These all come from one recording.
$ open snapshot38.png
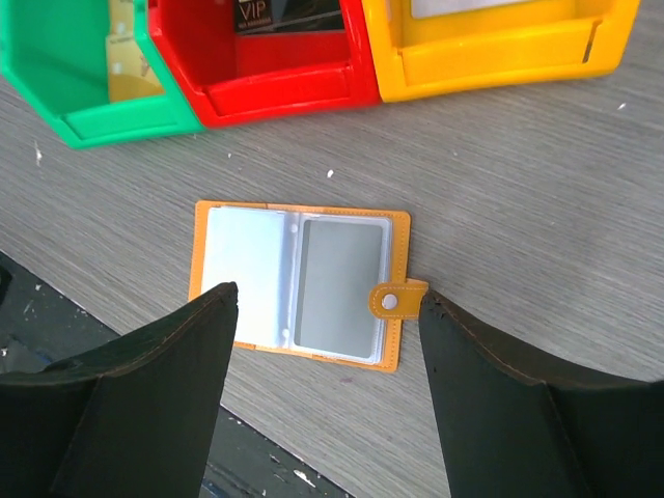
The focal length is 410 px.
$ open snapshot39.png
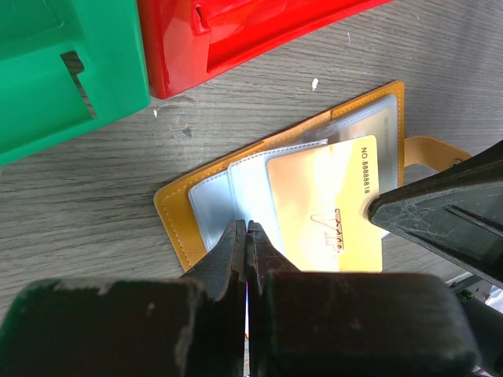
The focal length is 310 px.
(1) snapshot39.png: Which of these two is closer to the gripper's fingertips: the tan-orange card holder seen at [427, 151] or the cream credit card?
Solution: The cream credit card
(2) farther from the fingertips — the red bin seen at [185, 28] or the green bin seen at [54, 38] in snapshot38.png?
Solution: The green bin
